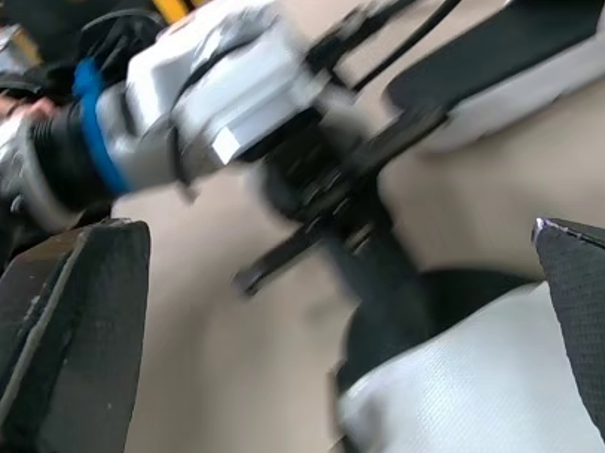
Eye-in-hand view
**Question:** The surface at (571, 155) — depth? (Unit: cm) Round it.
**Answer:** around 27 centimetres

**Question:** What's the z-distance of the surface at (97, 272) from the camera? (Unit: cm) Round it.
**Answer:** around 7 centimetres

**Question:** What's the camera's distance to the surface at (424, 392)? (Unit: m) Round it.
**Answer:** around 0.20 metres

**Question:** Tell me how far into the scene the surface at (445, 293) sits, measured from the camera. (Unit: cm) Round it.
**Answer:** around 23 centimetres

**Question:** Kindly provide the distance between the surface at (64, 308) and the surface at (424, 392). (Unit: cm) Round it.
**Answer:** around 16 centimetres

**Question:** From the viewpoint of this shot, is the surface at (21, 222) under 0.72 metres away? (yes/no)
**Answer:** yes

